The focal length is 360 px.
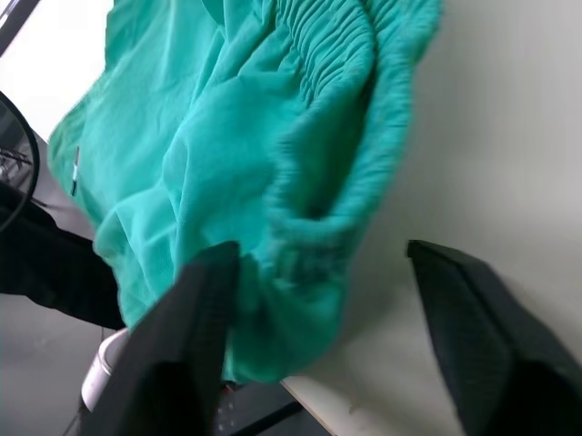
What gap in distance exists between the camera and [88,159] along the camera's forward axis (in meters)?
0.230

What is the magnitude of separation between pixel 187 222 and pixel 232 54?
76 millimetres

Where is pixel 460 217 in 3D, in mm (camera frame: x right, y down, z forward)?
(51, 0, 103)

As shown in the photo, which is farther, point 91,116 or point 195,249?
point 91,116

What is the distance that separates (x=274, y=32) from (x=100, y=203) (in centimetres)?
14.5

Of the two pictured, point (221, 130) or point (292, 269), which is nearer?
point (292, 269)

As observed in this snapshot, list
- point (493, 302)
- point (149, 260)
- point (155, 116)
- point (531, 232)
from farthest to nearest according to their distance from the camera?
point (155, 116), point (149, 260), point (531, 232), point (493, 302)

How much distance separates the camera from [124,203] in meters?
0.172

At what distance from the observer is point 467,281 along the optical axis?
73mm

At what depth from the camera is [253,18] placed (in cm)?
14.4

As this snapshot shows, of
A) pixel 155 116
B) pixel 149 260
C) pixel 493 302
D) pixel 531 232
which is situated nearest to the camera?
pixel 493 302

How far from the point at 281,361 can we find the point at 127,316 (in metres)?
0.093

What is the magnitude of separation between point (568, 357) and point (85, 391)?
0.377 metres

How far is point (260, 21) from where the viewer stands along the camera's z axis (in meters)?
0.141

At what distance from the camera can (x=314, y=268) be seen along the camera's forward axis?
0.080m

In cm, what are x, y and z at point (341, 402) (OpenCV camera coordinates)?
(1.6, 5.4, 10.2)

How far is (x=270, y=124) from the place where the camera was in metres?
0.119

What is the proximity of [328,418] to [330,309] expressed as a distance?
0.040 metres

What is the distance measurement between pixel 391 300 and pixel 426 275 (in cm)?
1.7

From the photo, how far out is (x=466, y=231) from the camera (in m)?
0.101

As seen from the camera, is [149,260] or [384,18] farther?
[149,260]

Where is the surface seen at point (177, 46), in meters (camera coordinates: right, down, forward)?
(-0.063, -0.099, 0.205)

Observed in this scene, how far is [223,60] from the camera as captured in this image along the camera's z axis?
0.481 feet
